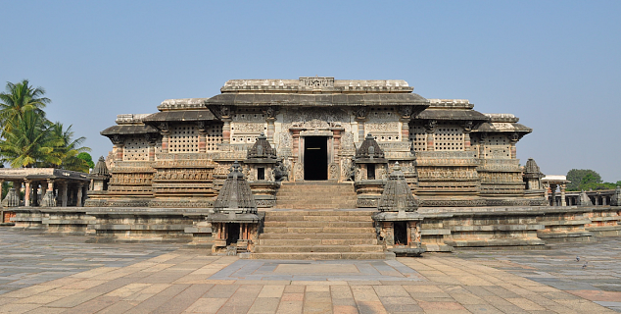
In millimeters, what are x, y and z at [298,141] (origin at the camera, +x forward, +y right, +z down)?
(21094, -644, -798)

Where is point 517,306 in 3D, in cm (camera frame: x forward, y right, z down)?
(557, 288, 207)

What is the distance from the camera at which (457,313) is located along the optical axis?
5.22m

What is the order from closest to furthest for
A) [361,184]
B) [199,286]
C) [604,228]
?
[199,286], [361,184], [604,228]

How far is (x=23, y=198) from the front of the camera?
160 feet

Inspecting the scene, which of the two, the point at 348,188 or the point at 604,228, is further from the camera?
the point at 604,228

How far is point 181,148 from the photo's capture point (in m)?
24.1

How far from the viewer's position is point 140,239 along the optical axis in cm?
1466

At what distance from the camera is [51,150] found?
133 feet

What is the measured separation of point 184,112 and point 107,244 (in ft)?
37.8

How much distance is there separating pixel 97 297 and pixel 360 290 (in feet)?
13.1

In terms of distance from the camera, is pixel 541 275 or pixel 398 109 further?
pixel 398 109

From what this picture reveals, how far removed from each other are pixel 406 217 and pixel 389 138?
1062 centimetres

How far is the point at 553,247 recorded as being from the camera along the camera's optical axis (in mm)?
14445

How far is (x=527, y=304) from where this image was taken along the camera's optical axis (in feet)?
18.6

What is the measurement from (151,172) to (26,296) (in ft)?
65.4

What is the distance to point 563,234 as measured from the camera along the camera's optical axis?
16.5m

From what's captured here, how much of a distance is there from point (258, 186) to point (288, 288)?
963cm

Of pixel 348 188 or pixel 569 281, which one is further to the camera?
pixel 348 188

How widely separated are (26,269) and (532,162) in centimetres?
2701

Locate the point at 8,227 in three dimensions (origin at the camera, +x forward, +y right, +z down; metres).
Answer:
(24.11, -18.16, 4.21)

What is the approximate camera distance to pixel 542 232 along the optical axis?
16.4 meters

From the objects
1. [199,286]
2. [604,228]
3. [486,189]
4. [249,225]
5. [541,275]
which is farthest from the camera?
[486,189]
